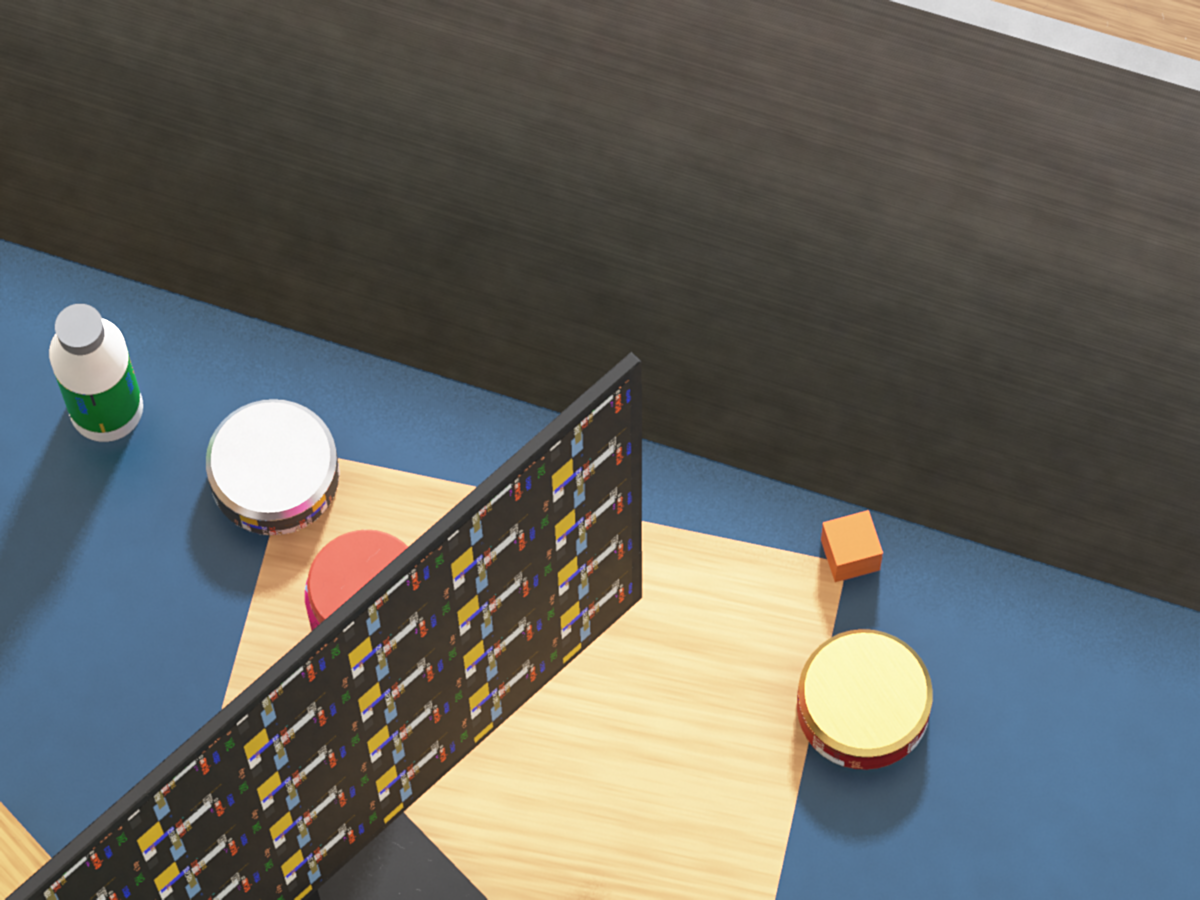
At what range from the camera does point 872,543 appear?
244.9 cm

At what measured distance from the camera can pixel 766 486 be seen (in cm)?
249.8

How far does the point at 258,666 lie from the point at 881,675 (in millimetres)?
400

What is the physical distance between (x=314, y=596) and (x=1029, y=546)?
0.936 m

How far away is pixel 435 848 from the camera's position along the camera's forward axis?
2396 mm

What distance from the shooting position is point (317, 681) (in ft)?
6.550

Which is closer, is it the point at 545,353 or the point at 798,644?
the point at 798,644

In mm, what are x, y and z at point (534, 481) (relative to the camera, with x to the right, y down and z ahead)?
(-35, 17, 2025)

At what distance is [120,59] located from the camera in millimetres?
2852

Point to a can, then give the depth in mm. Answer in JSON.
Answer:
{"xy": [864, 699], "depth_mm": 2404}

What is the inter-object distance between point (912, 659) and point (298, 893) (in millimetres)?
429

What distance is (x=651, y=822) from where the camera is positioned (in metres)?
2.411

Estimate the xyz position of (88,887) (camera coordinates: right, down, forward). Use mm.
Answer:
(-263, 225, 1962)

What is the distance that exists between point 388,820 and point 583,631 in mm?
163

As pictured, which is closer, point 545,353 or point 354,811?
point 354,811

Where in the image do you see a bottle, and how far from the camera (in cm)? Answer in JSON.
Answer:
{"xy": [95, 374], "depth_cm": 242.6}

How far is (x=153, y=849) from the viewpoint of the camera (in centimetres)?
199.5

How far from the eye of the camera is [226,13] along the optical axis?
107.16 inches

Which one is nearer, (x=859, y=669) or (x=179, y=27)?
(x=859, y=669)
